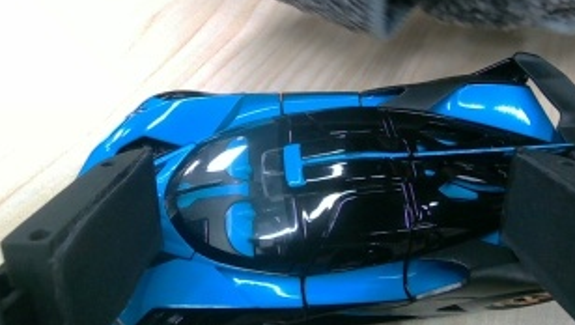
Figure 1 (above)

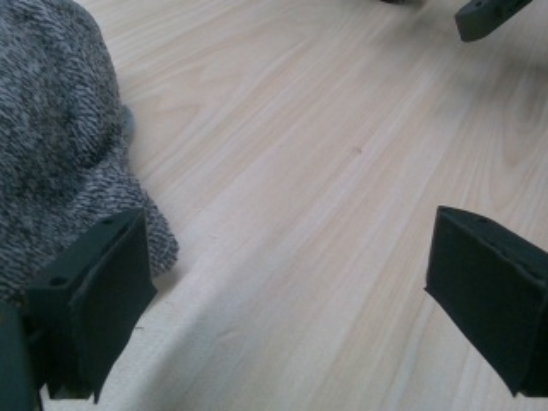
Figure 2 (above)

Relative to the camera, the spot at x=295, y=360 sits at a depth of 6 inches.
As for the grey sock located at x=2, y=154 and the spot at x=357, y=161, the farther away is the spot at x=357, y=161.
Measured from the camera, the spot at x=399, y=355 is 6 inches away.
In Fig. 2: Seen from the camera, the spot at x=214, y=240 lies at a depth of 6 inches.
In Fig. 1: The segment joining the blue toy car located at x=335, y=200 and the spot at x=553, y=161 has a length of 2 inches.
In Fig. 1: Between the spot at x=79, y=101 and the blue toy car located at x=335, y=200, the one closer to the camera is the blue toy car located at x=335, y=200.
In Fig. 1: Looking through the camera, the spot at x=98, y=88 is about 6 inches away.
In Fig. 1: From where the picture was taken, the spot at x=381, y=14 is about 5 inches away.
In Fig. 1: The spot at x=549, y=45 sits 7 inches from the camera.
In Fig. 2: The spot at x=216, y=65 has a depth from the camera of 9 inches.
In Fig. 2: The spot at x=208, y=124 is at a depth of 8 inches.
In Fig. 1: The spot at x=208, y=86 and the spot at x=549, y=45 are 6 inches apart.
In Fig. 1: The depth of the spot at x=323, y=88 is 6 inches.
